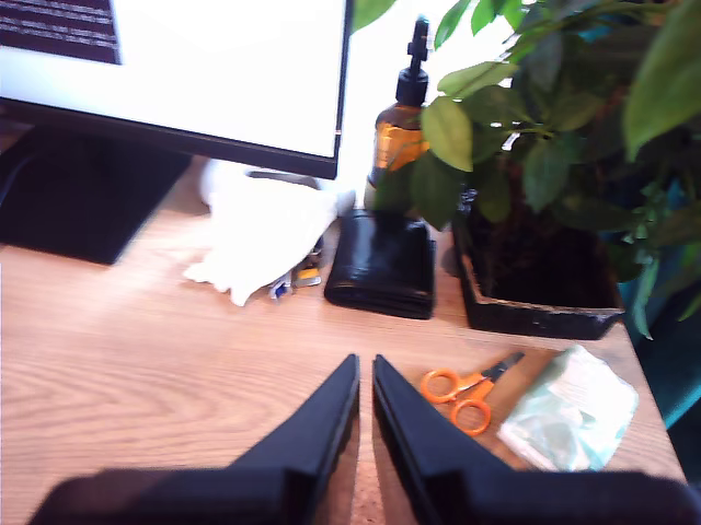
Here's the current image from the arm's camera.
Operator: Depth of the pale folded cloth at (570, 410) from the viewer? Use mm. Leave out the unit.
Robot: 346
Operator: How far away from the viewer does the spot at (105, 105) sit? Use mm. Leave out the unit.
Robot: 373
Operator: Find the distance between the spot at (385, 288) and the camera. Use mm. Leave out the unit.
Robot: 420
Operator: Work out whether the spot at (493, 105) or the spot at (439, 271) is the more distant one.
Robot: spot at (439, 271)
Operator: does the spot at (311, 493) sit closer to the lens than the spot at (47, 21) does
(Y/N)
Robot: Y
